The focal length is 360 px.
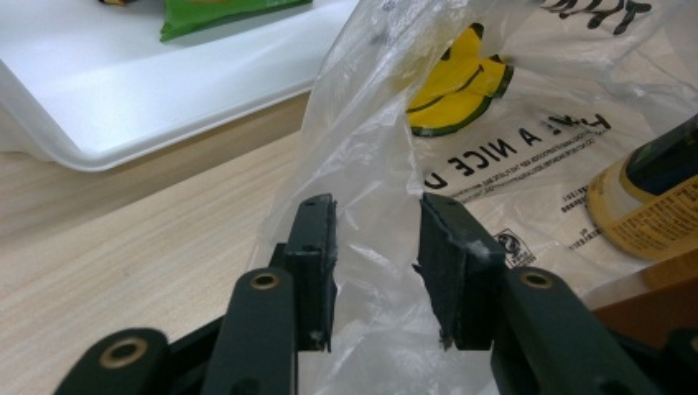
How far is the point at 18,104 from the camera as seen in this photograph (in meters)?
0.12

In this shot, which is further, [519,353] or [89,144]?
[89,144]

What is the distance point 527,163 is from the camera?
226mm

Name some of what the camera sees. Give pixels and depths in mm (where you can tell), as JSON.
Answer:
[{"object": "bottle", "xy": [651, 204], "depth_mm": 177}, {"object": "clear plastic bag", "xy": [529, 124]}]

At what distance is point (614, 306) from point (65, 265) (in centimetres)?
20.2

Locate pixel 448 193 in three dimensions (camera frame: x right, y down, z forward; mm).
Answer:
(57, -3, 201)

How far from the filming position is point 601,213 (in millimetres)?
202

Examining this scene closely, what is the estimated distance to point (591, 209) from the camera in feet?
0.69

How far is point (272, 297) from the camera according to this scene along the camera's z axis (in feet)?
0.21

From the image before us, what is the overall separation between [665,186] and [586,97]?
87 mm

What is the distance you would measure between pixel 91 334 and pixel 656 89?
12.06 inches

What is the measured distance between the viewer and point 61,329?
13.2 centimetres

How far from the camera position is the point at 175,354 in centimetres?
5.9

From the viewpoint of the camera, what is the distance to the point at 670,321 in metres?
0.11

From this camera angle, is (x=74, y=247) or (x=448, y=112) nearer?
(x=74, y=247)

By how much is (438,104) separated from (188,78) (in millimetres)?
154

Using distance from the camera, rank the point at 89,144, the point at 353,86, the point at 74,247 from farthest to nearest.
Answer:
the point at 89,144 → the point at 74,247 → the point at 353,86

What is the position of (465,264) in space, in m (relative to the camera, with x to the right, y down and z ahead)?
(0.023, 0.013, 0.069)
